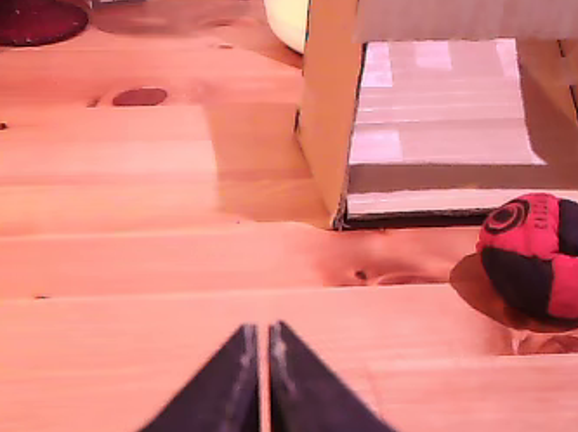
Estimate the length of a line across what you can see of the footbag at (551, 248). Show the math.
Physical span ~ 5.3 cm
Edges: (529, 316), (568, 199)
Span in pixels = sqrt((568 - 529)**2 + (316 - 199)**2) = 123 px
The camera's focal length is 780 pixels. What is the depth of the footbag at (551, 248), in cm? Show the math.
Distance = focal length * physical span / span in pixels = 780 * 5.3 / 123 = 33.6 cm
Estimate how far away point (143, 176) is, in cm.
42.6
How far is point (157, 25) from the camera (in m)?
0.615
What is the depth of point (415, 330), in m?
0.328
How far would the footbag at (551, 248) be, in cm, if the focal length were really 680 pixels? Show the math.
Distance = focal length * physical span / span in pixels = 680 * 5.3 / 123 = 29.3 cm
